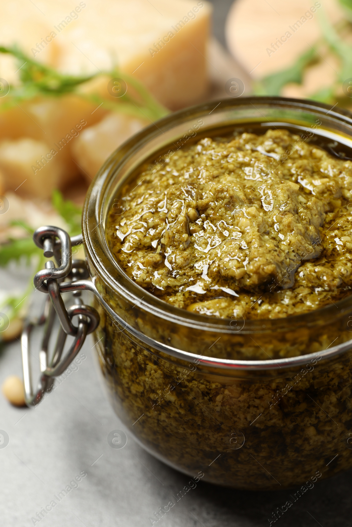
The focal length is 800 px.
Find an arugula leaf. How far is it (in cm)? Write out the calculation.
Pixel: (285, 75)
Edges: (255, 94), (317, 54)
Span in pixels = √((317 − 255)² + (94 − 54)²) = 74 px
Actual span ≈ 3.2 cm
Distance = focal length × actual span / span in pixels = 800 × 3.2 / 74 = 34.6 cm
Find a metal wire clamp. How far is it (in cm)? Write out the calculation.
Pixel: (57, 307)
Edges: (35, 404), (65, 232)
Span in pixels = √((65 − 35)² + (404 − 232)²) = 175 px
Actual span ≈ 5.1 cm
Distance = focal length × actual span / span in pixels = 800 × 5.1 / 175 = 23.3 cm
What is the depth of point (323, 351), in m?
0.21
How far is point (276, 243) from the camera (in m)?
0.22
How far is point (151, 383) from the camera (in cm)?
21.9
